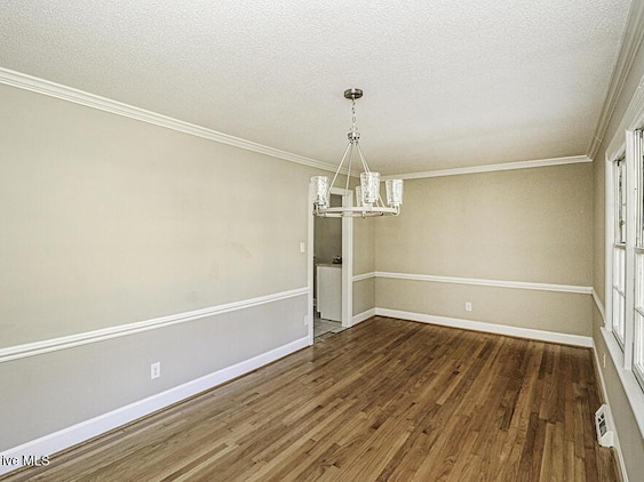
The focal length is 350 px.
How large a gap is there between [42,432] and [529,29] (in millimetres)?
3633

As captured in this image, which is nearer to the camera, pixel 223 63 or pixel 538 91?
pixel 223 63

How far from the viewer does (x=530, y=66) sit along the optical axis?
2068 millimetres

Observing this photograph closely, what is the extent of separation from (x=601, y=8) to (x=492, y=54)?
18.4 inches

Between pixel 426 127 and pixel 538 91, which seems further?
pixel 426 127

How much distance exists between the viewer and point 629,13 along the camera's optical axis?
5.16 ft

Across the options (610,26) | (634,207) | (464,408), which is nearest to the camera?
(610,26)

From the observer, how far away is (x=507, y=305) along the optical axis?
16.7 feet

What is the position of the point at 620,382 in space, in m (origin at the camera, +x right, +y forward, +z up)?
(1.79, 2.16, -0.85)

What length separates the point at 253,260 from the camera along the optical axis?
3.82 metres

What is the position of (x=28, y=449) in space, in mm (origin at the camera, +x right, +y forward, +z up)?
(-1863, 2181, -1322)

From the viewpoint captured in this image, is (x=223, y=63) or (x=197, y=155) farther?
(x=197, y=155)

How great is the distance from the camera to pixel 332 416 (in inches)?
112

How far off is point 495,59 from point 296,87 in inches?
46.5

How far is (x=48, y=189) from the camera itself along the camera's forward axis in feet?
7.49

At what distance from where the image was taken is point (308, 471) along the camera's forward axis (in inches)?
86.1

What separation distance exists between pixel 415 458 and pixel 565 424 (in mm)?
1319

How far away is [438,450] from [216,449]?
1.51 m

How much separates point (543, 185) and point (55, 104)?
532cm

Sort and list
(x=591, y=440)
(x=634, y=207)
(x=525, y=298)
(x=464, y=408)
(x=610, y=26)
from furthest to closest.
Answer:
(x=525, y=298)
(x=464, y=408)
(x=591, y=440)
(x=634, y=207)
(x=610, y=26)

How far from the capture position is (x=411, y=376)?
3654 millimetres

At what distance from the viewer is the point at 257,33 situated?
169 centimetres

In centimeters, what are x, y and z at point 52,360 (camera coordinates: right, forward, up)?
(-180, 230, -80)
